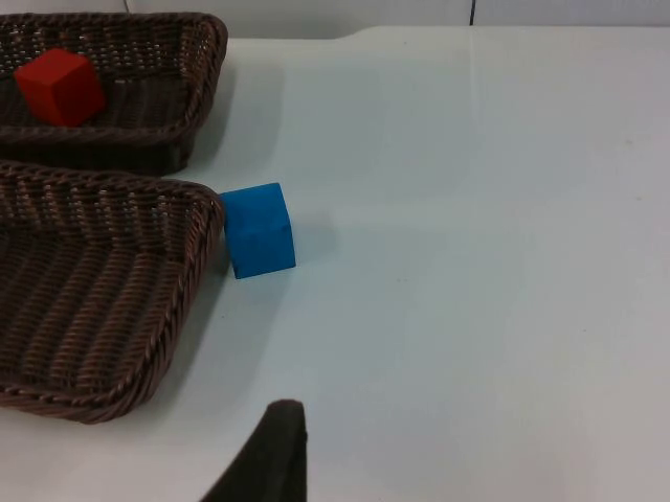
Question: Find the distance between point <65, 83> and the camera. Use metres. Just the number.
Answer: 0.570

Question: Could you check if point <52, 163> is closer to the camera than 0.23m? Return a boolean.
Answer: False

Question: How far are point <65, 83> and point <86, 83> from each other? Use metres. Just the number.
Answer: 0.022

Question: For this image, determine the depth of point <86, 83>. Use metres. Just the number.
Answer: 0.588

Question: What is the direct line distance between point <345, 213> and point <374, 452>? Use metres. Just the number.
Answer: 0.214

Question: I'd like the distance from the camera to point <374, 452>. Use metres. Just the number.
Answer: 0.405

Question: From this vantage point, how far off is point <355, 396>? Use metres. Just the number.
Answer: 0.430

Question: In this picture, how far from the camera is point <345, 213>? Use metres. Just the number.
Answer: 0.542

